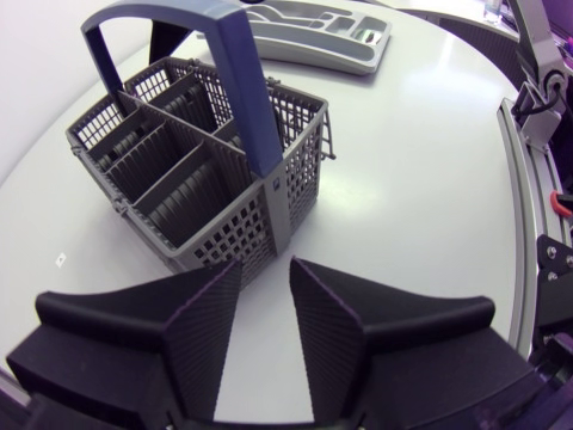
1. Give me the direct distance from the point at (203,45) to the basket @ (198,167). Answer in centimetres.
From the point at (203,45) to the basket @ (198,167) it is 49.6 cm.
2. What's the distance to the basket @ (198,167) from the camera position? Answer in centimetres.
The range from the camera to the basket @ (198,167) is 20.3 cm.
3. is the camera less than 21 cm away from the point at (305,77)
no
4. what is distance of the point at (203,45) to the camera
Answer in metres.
The z-distance from the camera to the point at (203,45) is 0.524 m.
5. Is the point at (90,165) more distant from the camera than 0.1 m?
yes
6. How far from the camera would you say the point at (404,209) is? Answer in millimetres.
In camera coordinates, the point at (404,209) has a depth of 269 mm.
